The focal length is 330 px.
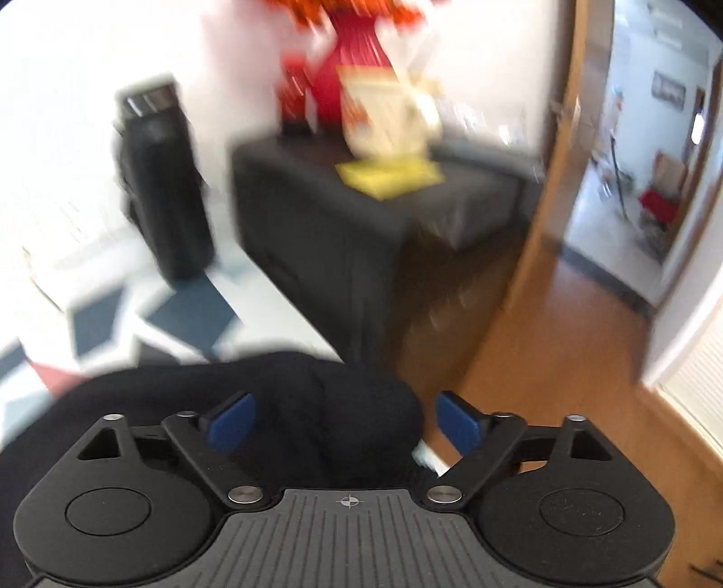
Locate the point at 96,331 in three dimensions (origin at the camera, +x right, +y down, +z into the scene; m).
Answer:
(-0.261, 0.017, 0.284)

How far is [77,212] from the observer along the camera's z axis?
30.7 cm

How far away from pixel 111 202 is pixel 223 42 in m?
0.25

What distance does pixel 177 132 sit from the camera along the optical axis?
0.27 m

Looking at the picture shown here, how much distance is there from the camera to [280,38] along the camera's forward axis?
33.9 cm

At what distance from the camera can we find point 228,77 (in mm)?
336

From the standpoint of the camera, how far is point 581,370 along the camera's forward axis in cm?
114.1

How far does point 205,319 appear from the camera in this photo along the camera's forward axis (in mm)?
297

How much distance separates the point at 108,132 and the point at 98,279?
7.42 inches

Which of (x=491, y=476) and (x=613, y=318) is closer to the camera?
(x=491, y=476)

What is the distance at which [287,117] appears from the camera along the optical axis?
0.32 metres

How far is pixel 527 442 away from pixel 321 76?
1.243 feet

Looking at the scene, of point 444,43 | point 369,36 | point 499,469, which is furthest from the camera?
point 444,43

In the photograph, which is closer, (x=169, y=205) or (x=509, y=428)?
(x=509, y=428)

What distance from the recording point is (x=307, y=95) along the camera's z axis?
0.31m

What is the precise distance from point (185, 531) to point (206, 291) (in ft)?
1.02

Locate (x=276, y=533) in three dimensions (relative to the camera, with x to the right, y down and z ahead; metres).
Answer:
(-0.011, 0.036, 0.047)

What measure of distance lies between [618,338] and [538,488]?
1.78 m

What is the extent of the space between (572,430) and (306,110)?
37.0 cm

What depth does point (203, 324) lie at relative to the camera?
0.29 metres

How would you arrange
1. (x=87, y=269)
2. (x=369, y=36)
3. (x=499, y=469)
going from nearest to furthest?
(x=499, y=469) → (x=369, y=36) → (x=87, y=269)

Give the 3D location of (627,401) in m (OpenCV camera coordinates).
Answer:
(1.175, 0.359, 1.011)

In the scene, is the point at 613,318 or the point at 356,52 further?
the point at 613,318
